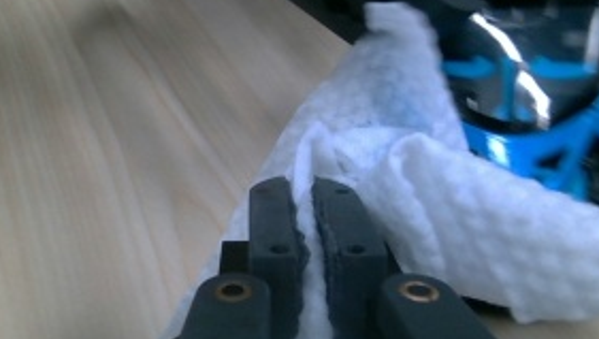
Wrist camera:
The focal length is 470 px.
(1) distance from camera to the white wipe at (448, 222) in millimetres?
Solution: approximately 81 millimeters
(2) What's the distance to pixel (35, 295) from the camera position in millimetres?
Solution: approximately 123 millimeters
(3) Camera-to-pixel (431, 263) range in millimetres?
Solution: approximately 83 millimeters
